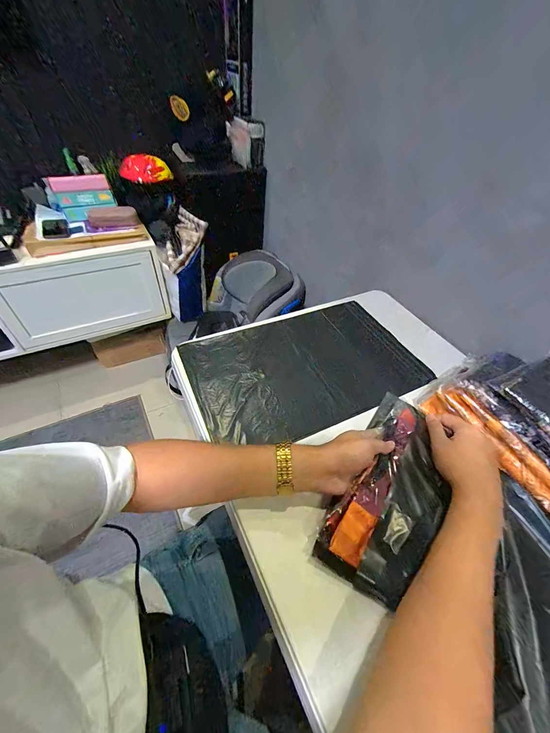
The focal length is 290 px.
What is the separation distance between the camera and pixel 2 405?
1.405 metres

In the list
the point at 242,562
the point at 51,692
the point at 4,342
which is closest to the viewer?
the point at 51,692

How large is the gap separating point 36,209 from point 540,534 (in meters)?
1.664

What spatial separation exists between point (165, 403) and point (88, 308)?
53.7cm

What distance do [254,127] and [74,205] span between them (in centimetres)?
74.3

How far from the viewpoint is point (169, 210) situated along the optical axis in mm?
1265

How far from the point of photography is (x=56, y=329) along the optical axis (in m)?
1.134

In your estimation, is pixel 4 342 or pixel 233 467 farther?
pixel 4 342

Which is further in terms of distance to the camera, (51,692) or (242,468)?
(242,468)

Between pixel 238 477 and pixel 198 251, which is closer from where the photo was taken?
pixel 238 477

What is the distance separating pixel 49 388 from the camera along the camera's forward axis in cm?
148.5

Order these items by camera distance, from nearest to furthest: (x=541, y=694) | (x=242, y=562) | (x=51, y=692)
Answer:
1. (x=51, y=692)
2. (x=541, y=694)
3. (x=242, y=562)

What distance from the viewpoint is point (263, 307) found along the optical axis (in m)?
1.124

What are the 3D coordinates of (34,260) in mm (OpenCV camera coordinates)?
(-815, -358, 981)

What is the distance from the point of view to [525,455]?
0.434 metres

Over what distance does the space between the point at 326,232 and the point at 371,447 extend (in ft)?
3.788

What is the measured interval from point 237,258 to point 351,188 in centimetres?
56.0

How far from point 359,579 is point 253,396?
31.3 centimetres

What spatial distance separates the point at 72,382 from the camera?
1510 millimetres

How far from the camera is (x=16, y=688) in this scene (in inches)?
8.04

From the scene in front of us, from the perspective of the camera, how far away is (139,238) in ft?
3.526

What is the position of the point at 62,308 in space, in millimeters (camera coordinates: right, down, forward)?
(-807, -222, 1099)

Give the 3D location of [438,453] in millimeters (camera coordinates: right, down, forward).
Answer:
(221, 118, 391)
